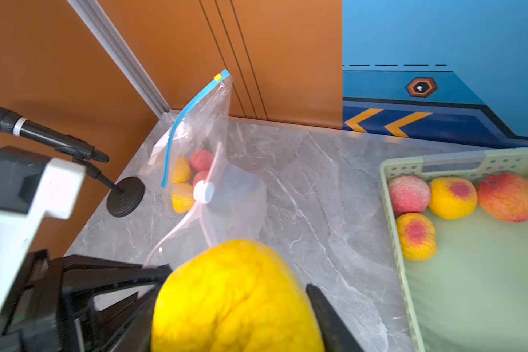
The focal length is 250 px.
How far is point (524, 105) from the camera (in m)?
0.397
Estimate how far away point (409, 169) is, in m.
0.414
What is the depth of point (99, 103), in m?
0.713
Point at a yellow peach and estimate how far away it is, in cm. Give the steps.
Pixel: (237, 317)
Edge pixels: (153, 312), (313, 312)
Size in the image = 313 − 153 = 160 px
Actual size ≈ 4.8 cm
Depth = focal length × actual size / size in the image = 250 × 4.8 / 160 = 7.5 cm
